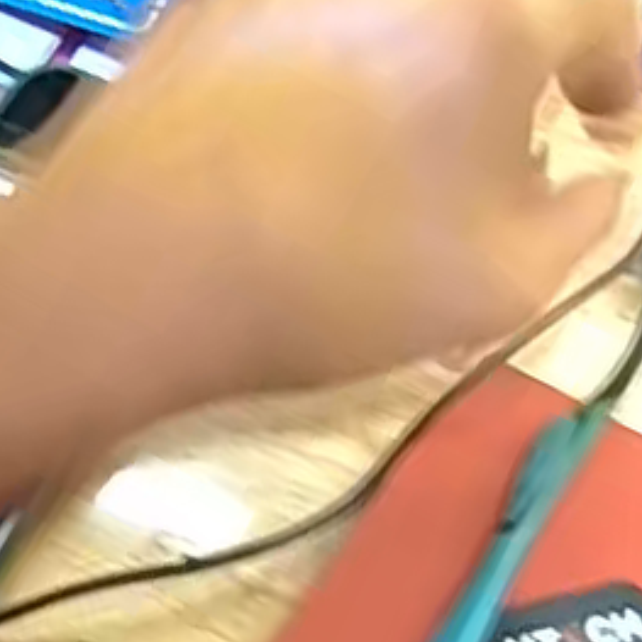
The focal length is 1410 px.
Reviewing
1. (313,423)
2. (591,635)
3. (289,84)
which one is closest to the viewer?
(289,84)

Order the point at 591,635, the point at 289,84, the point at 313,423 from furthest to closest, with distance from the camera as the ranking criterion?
the point at 313,423 > the point at 591,635 > the point at 289,84

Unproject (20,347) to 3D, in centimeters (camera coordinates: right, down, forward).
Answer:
(-4.3, 0.4, 20.0)

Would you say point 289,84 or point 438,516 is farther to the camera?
point 438,516

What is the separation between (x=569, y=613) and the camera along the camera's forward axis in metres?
0.330

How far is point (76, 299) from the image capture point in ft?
0.669

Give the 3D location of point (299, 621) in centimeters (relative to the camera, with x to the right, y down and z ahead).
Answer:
(-0.5, 7.0, 33.0)

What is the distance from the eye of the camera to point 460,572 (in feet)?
1.098

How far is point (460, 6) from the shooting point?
0.217 m

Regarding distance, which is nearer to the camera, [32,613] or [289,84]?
[289,84]

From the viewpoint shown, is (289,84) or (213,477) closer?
(289,84)

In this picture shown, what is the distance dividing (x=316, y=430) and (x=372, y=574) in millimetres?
43

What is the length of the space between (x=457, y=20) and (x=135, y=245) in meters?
0.060

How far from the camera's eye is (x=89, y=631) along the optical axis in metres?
0.331

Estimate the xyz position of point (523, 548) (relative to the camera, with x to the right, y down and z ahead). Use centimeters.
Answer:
(4.6, 5.2, 33.3)

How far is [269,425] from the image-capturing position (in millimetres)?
362

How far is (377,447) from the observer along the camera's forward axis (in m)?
0.360

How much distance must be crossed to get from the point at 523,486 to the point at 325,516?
0.048 metres

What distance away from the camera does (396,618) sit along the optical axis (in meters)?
0.329

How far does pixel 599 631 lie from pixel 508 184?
14.2cm

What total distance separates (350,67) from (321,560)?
6.23 inches

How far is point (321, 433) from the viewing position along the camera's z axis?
36.2 centimetres
